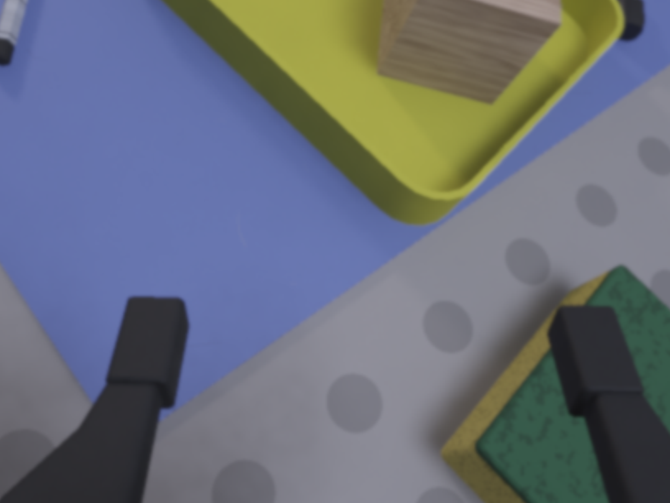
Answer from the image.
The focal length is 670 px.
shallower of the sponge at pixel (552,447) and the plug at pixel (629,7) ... The sponge
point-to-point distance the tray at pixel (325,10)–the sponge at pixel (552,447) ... 207 mm
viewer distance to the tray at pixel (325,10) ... 304 mm
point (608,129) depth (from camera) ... 332 mm
